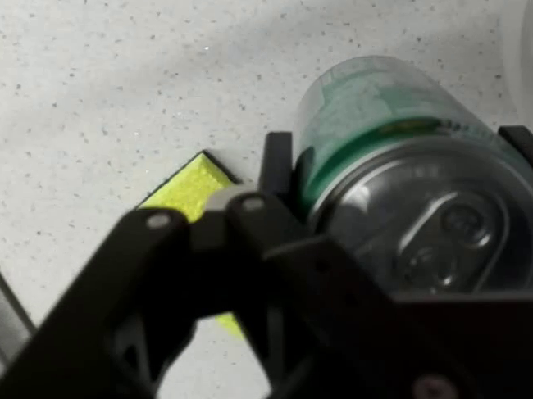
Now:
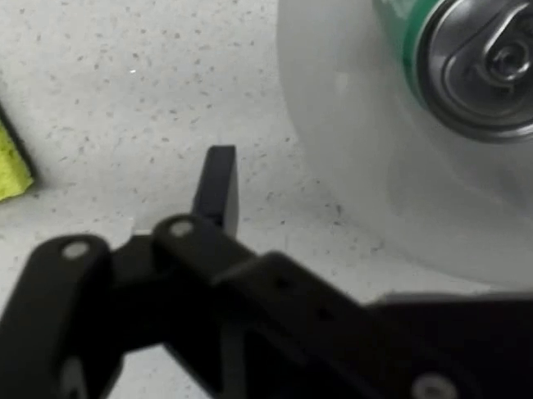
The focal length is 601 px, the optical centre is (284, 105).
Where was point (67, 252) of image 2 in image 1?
on the gripper
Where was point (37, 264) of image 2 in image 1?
on the gripper
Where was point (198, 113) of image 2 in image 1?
hidden
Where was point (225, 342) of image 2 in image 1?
on the gripper
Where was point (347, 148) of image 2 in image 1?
out of view
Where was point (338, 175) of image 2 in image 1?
out of view
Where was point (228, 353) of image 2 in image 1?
on the gripper
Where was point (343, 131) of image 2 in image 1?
out of view
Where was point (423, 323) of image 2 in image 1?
on the gripper
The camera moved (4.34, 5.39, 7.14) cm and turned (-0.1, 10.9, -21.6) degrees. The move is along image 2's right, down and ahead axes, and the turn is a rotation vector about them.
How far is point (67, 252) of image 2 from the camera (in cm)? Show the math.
Match in image 1: it moves with the camera, so can't triangulate
Depth by eye ≈ 10.6 cm
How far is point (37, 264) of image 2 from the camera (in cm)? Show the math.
Match in image 1: it moves with the camera, so can't triangulate
Depth by eye ≈ 10.4 cm
